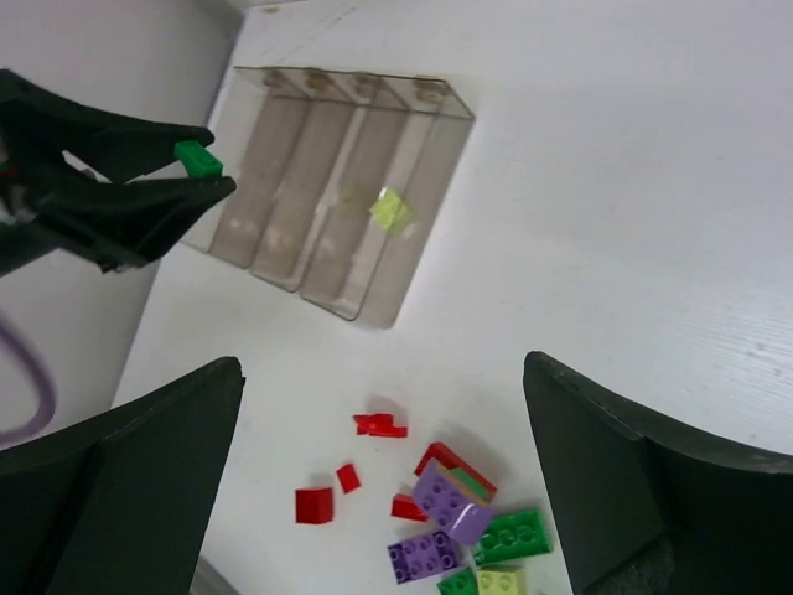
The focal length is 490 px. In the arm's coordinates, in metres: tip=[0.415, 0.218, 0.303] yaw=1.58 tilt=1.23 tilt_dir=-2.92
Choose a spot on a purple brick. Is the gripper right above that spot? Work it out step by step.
Purple brick: pixel (464, 517)
Going straight down, the gripper lands at: (581, 412)
Error right in the image ~ -0.079 m
Error up in the image ~ -0.072 m
Image right, in the arm's axes = (cos(yaw), sin(yaw)) = (cos(1.58), sin(1.58)) = (-0.009, 1.000)
Image up, in the arm's axes = (-sin(yaw), cos(yaw)) = (-1.000, -0.009)
Move = error right * image right + error up * image up = -0.079 * (-0.009, 1.000) + (-0.072) * (-1.000, -0.009) = (0.073, -0.078) m
Target = tip + move = (0.415, 0.218) + (0.073, -0.078) = (0.488, 0.140) m
Distance to move = sqrt(0.073**2 + (-0.078)**2) = 0.107 m
Lined up (within 0.02 m)? 0.107 >= 0.02, so no
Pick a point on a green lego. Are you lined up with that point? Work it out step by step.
Green lego: pixel (513, 536)
Going straight down, the gripper lands at: (581, 412)
Error right in the image ~ -0.059 m
Error up in the image ~ -0.089 m
Image right, in the arm's axes = (cos(yaw), sin(yaw)) = (cos(1.58), sin(1.58)) = (-0.009, 1.000)
Image up, in the arm's axes = (-sin(yaw), cos(yaw)) = (-1.000, -0.009)
Move = error right * image right + error up * image up = -0.059 * (-0.009, 1.000) + (-0.089) * (-1.000, -0.009) = (0.090, -0.058) m
Target = tip + move = (0.415, 0.218) + (0.090, -0.058) = (0.505, 0.160) m
Distance to move = sqrt(0.090**2 + (-0.058)**2) = 0.107 m
Lined up (within 0.02 m)? 0.107 >= 0.02, so no
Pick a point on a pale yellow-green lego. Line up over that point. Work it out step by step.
Pale yellow-green lego: pixel (389, 211)
Going straight down, the gripper lands at: (581, 412)
Error right in the image ~ -0.152 m
Error up in the image ~ 0.199 m
Image right, in the arm's axes = (cos(yaw), sin(yaw)) = (cos(1.58), sin(1.58)) = (-0.009, 1.000)
Image up, in the arm's axes = (-sin(yaw), cos(yaw)) = (-1.000, -0.009)
Move = error right * image right + error up * image up = -0.152 * (-0.009, 1.000) + 0.199 * (-1.000, -0.009) = (-0.198, -0.154) m
Target = tip + move = (0.415, 0.218) + (-0.198, -0.154) = (0.217, 0.064) m
Distance to move = sqrt((-0.198)**2 + (-0.154)**2) = 0.251 m
Lined up before the move (within 0.02 m)? 0.251 >= 0.02, so no
